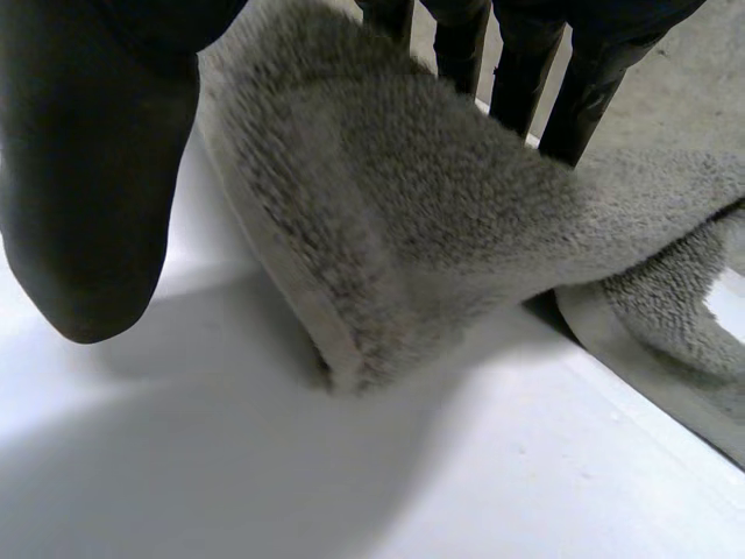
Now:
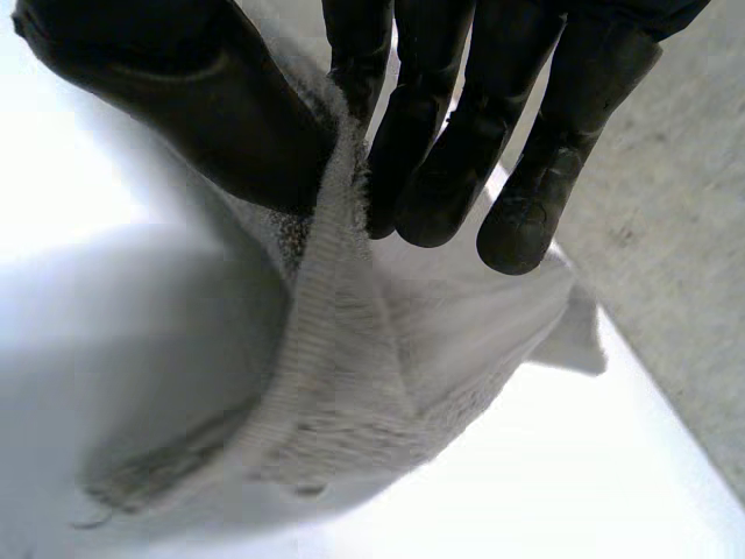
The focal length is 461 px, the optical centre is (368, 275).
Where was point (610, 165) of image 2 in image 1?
[622, 93]
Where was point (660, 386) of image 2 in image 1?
[739, 269]
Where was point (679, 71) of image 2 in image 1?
out of view
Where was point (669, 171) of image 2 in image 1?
[680, 79]
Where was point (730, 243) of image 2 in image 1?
out of view
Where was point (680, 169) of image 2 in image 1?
[689, 73]
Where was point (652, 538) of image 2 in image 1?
out of view
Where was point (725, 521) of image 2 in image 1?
out of view
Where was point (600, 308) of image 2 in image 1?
hidden
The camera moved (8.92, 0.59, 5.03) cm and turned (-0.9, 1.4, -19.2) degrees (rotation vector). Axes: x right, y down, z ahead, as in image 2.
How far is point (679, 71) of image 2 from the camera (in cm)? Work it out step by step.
Match in image 1: out of view, so can't triangulate
Depth by eye ≈ 52.6 cm
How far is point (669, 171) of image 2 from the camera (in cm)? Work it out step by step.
Match in image 1: (680, 79)
Lens distortion: small
Without the rotation = (680, 79) rotated by (0.9, -1.4, 19.2) degrees = (713, 185)
Parallax in x = 713 - 669 = 44 px
Pixels from centre = 713 - 368 = 345 px
Depth = (focal length * move right - pixels from centre * move ahead) / parallax = (461 * 8.92 - 345 * 5.03) / 44 = (4112.12 - 1735.35) / 44 = 2376.77 / 44 = 54.0 cm
